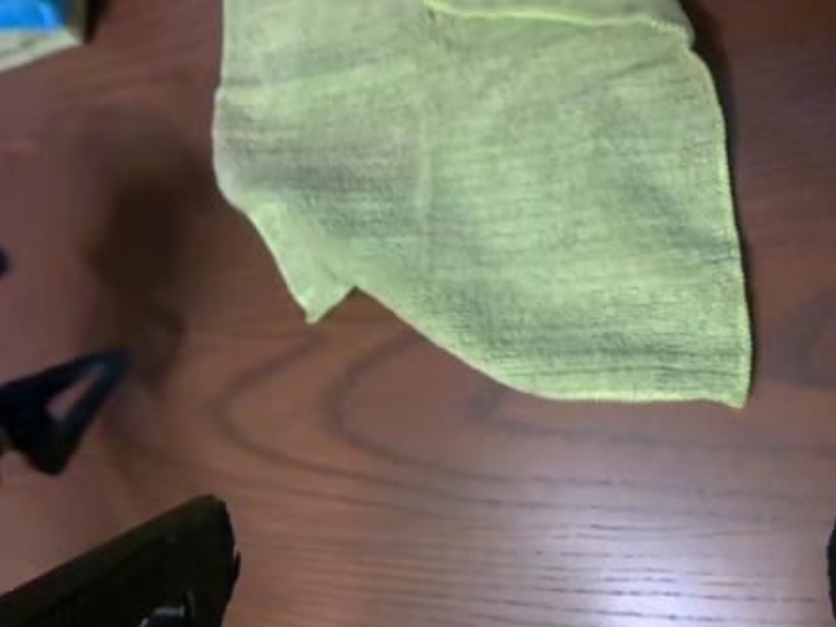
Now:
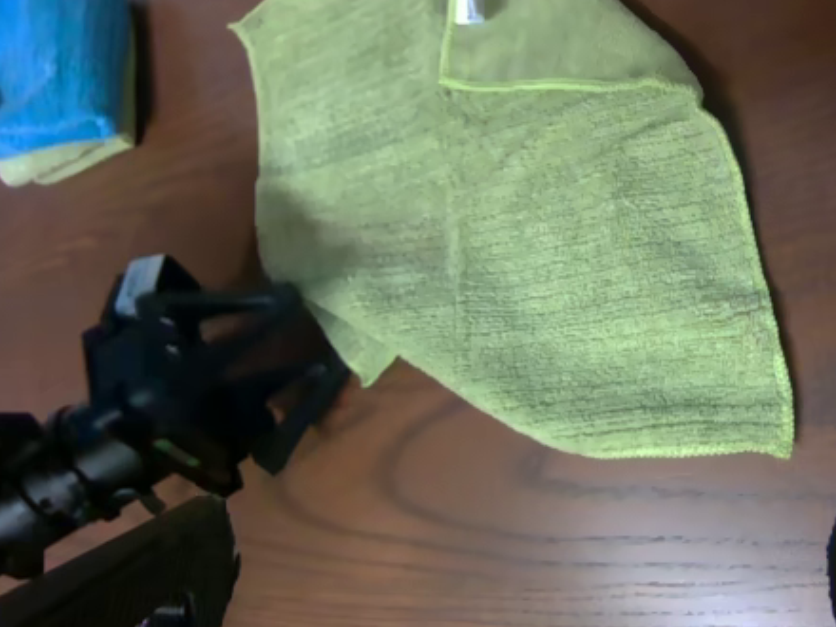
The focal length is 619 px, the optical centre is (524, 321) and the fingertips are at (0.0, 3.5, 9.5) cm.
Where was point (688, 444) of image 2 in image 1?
[645, 389]
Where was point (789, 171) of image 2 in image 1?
[770, 125]
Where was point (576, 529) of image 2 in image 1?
[523, 469]
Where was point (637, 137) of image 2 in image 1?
[622, 77]
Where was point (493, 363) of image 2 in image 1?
[454, 297]
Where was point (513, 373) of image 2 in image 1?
[475, 308]
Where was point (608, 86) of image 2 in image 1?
[599, 19]
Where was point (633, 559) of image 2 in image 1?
[578, 501]
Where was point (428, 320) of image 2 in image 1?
[392, 248]
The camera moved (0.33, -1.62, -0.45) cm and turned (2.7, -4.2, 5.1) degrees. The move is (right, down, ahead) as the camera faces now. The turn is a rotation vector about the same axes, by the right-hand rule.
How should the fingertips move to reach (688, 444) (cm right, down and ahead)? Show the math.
Match in image 1: (645, 389)
Lens distortion: small
With the camera's turn undone = (645, 389) rotated by (-2.7, 4.2, -5.1) degrees = (701, 407)
Parallax in y = 407 − 444 = -37 px
Pixels from centre = 407 − 321 = 86 px
Depth = (focal length × move down − pixels from centre × move ahead) ÷ parallax = (619 × (-1.62) − 86 × (-0.45)) ÷ (-37) = (-1002.78 − (-38.7)) ÷ (-37) = -964.08 ÷ (-37) = 26.1 cm
Right of the camera = (x − centre x) × depth ÷ focal length = (688 − 524) × 26.1 ÷ 619 = 6.9 cm
Down from the camera = (y − centre y) × depth ÷ focal length = (444 − 321) × 26.1 ÷ 619 = 5.2 cm
From the fingertips = (right, down, depth) − fingertips = (6.9, 5.2, 26.1) − (0.0, 3.5, 9.5) = (6.9, 1.7, 16.6) cm
Between the fingers? no
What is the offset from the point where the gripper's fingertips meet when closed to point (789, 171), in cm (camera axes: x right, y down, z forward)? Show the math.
Match in image 1: (770, 125)
Lens distortion: small
With the camera's turn undone = (770, 125) rotated by (-2.7, 4.2, -5.1) degrees = (802, 128)
Parallax in y = 128 − 171 = -43 px
Pixels from centre = 128 − 321 = -193 px
Depth = (focal length × move down − pixels from centre × move ahead) ÷ parallax = (619 × (-1.62) − (-193) × (-0.45)) ÷ (-43) = (-1002.78 − 86.85) ÷ (-43) = -1089.63 ÷ (-43) = 25.3 cm
Right of the camera = (x − centre x) × depth ÷ focal length = (789 − 524) × 25.3 ÷ 619 = 10.8 cm
Down from the camera = (y − centre y) × depth ÷ focal length = (171 − 321) × 25.3 ÷ 619 = -6.1 cm
From the fingertips = (right, down, depth) − fingertips = (10.8, -6.1, 25.3) − (0.0, 3.5, 9.5) = (10.8, -9.6, 15.8) cm
Between the fingers? no
